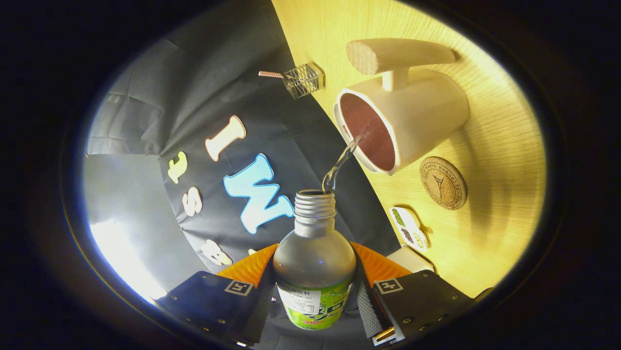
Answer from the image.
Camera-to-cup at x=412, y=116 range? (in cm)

6.8 cm

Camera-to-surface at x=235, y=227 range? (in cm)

72.8 cm

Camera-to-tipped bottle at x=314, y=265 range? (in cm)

8.8 cm

